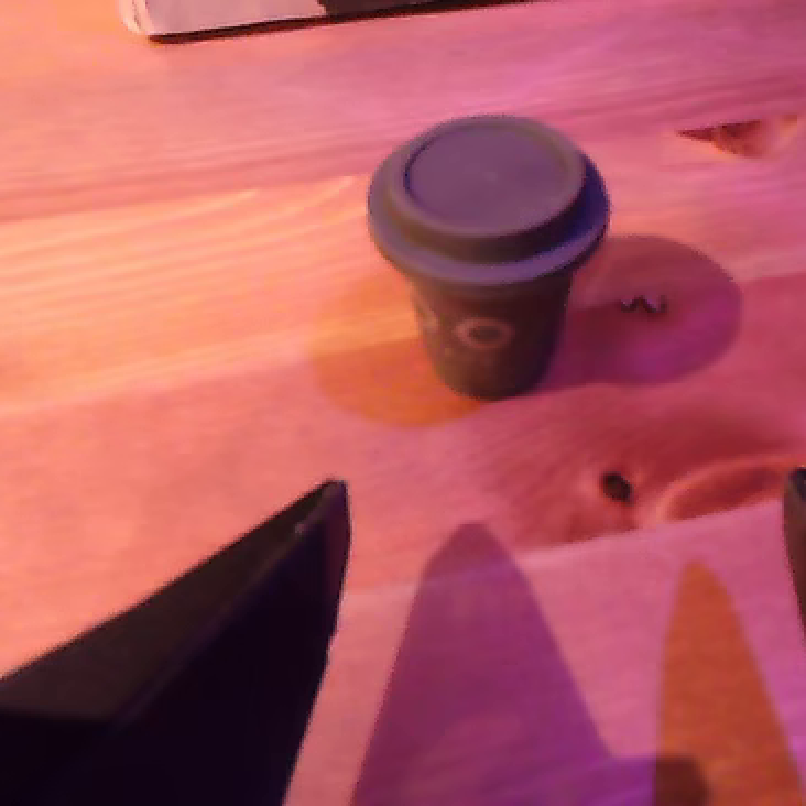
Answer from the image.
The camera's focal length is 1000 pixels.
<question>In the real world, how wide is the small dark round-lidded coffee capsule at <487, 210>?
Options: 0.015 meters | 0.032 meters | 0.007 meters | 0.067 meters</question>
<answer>0.032 meters</answer>
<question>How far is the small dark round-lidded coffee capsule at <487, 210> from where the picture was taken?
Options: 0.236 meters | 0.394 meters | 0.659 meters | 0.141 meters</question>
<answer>0.141 meters</answer>
